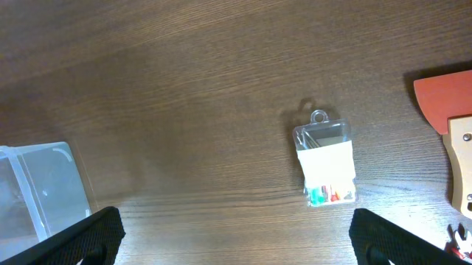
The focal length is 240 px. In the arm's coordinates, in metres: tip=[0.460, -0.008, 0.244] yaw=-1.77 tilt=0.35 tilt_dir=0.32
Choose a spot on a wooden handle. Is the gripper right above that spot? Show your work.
Wooden handle: pixel (456, 140)
Where the gripper would land: (266, 134)
Error right in the image ≈ 0.226 m
Error up in the image ≈ 0.001 m
Image right, in the arm's axes = (cos(yaw), sin(yaw)) = (cos(-1.77), sin(-1.77)) = (-0.198, -0.980)
Image up, in the arm's axes = (-sin(yaw), cos(yaw)) = (0.980, -0.198)
Move = error right × image right + error up × image up = 0.226 × (-0.198, -0.980) + 0.001 × (0.980, -0.198) = (-0.044, -0.222) m
New position = tip + move = (0.460, -0.008) + (-0.044, -0.222) = (0.416, -0.230) m
Length of the move = √((-0.044)² + (-0.222)²) = 0.226 m
Lined up (within 0.02 m)? 0.226 ≥ 0.02, so no
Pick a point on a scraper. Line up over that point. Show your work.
Scraper: pixel (443, 91)
Where the gripper would land: (266, 134)
Error right in the image ≈ 0.209 m
Error up in the image ≈ 0.058 m
Image right, in the arm's axes = (cos(yaw), sin(yaw)) = (cos(-1.77), sin(-1.77)) = (-0.198, -0.980)
Image up, in the arm's axes = (-sin(yaw), cos(yaw)) = (0.980, -0.198)
Move = error right × image right + error up × image up = 0.209 × (-0.198, -0.980) + 0.058 × (0.980, -0.198) = (0.015, -0.216) m
New position = tip + move = (0.460, -0.008) + (0.015, -0.216) = (0.475, -0.224) m
Length of the move = √(0.015² + (-0.216)²) = 0.217 m
Already lined up (within 0.02 m)? 0.217 ≥ 0.02, so no
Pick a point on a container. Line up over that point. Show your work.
Container: pixel (43, 198)
Where the gripper would land: (266, 134)
Error right in the image ≈ -0.310 m
Error up in the image ≈ -0.092 m
Image right, in the arm's axes = (cos(yaw), sin(yaw)) = (cos(-1.77), sin(-1.77)) = (-0.198, -0.980)
Image up, in the arm's axes = (-sin(yaw), cos(yaw)) = (0.980, -0.198)
Move = error right × image right + error up × image up = -0.310 × (-0.198, -0.980) + (-0.092) × (0.980, -0.198) = (-0.029, 0.322) m
New position = tip + move = (0.460, -0.008) + (-0.029, 0.322) = (0.431, 0.314) m
Length of the move = √((-0.029)² + 0.322²) = 0.323 m
Already lined up (within 0.02 m)? 0.323 ≥ 0.02, so no
